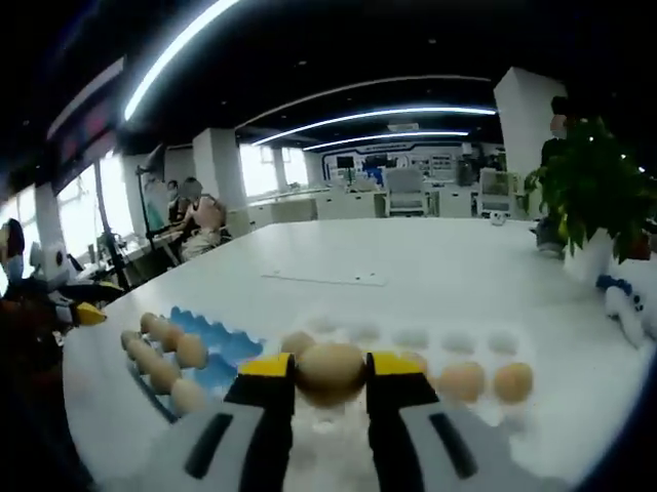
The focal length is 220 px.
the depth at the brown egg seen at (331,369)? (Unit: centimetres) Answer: 9.8 cm
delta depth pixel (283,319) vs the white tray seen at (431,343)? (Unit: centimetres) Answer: 13.1 cm
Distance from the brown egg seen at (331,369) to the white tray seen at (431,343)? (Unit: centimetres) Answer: 13.8 cm
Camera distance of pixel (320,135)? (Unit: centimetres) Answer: 561.8 cm
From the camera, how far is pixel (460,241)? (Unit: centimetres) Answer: 54.9 cm
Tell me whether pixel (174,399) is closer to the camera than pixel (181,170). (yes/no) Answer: Yes
